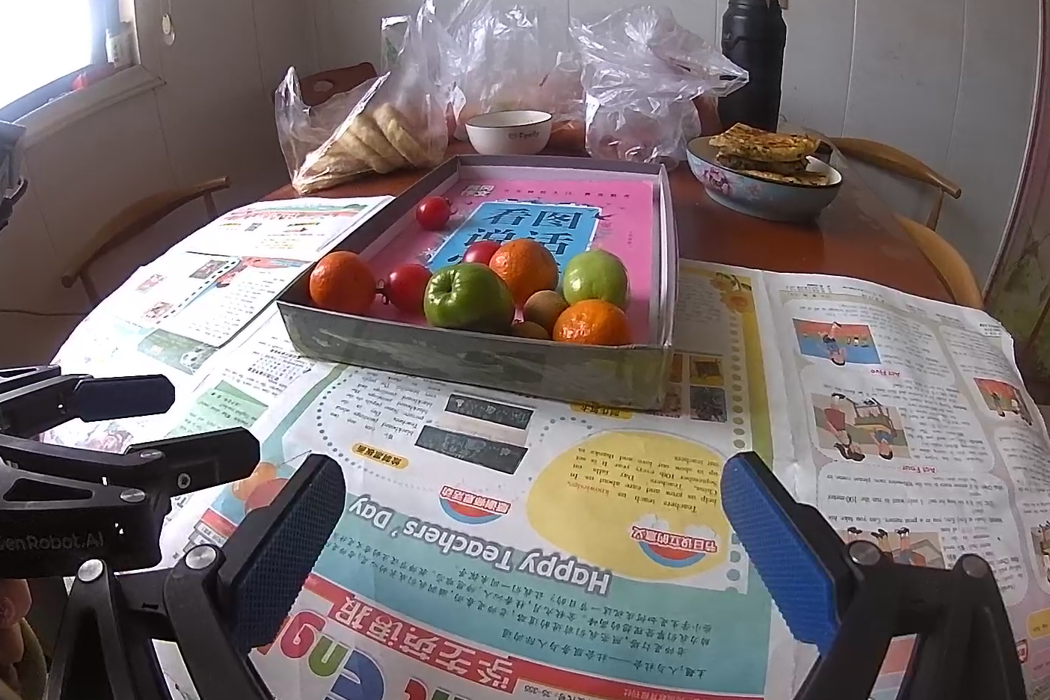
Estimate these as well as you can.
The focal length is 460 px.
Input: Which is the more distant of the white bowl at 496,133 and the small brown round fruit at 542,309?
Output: white bowl
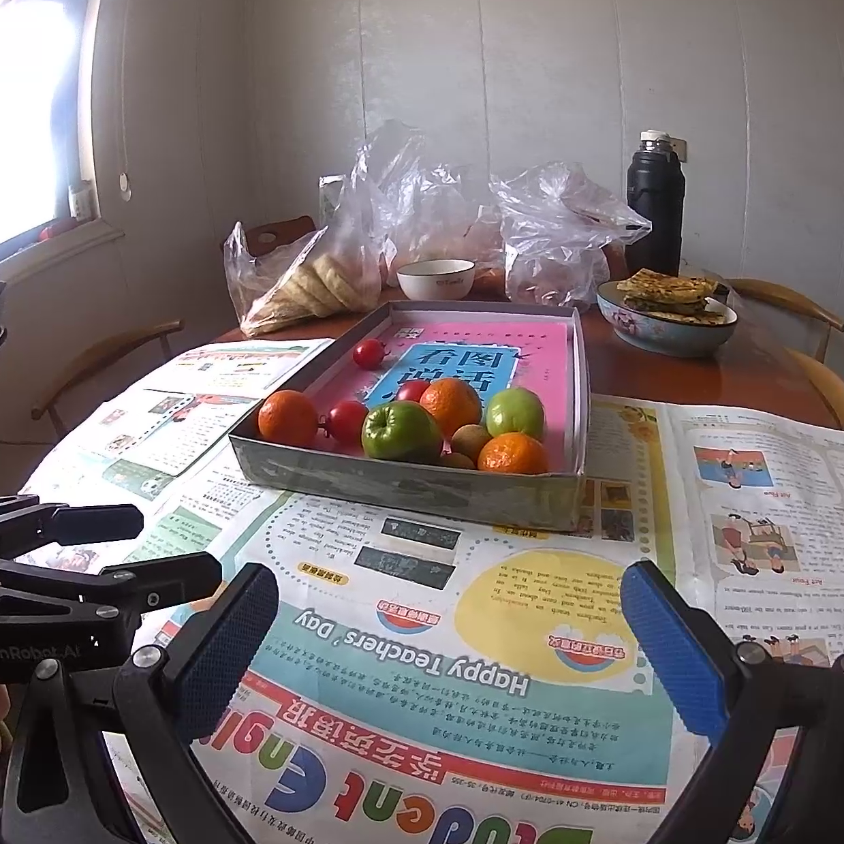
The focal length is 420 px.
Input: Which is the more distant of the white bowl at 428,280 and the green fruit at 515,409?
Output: white bowl
